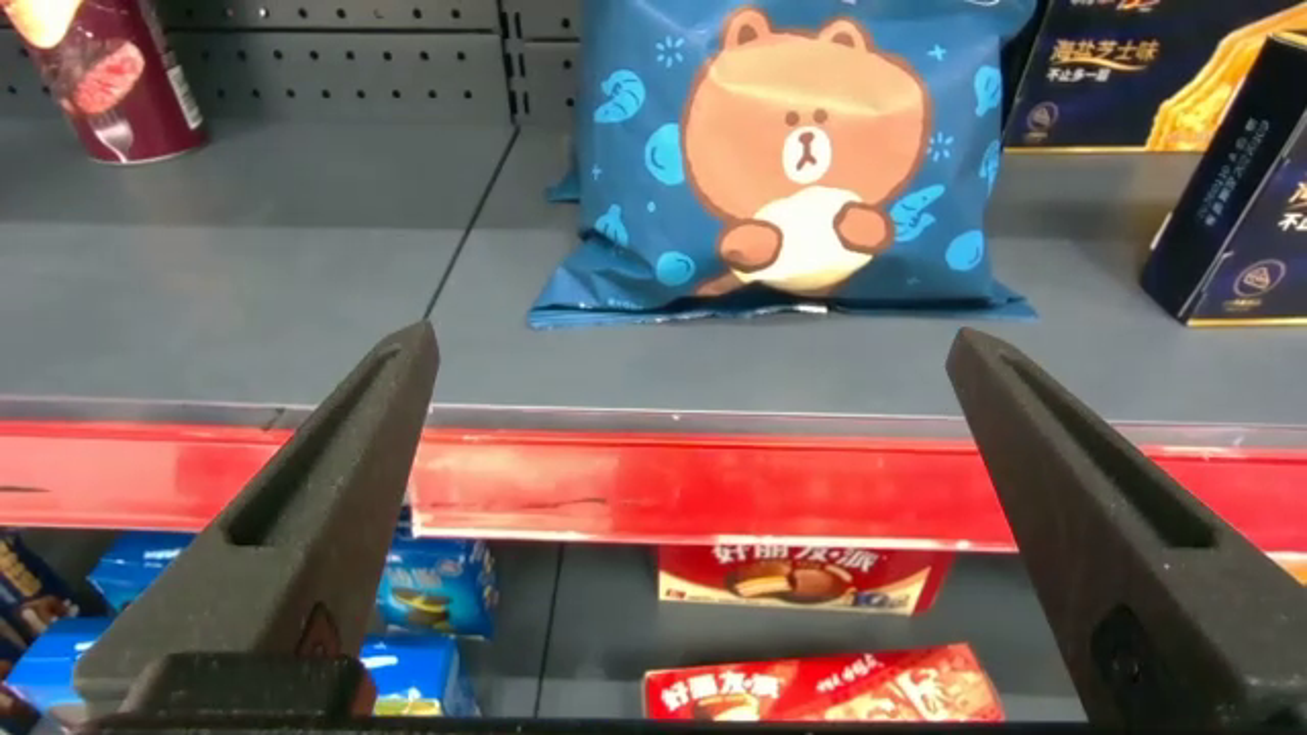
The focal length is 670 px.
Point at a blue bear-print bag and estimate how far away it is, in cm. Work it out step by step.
Position in the image: (787, 172)
Opposite edges: (576, 163), (997, 163)
Span in pixels = 997 - 576 = 421 px
True span: about 16.4 cm
Distance from the camera = focal length * true span / span in pixels = 670 * 16.4 / 421 = 26.1 cm
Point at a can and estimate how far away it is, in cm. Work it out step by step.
Position in the image: (97, 43)
Opposite edges: (56, 97), (164, 37)
Span in pixels = sqrt((164 - 56)^2 + (97 - 37)^2) = 124 px
True span: about 6.7 cm
Distance from the camera = focal length * true span / span in pixels = 670 * 6.7 / 124 = 36.2 cm
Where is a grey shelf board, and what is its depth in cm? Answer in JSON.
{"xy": [1083, 205], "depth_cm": 37.2}
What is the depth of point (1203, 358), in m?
0.266
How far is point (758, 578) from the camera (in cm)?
61.9
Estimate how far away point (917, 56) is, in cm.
24.0
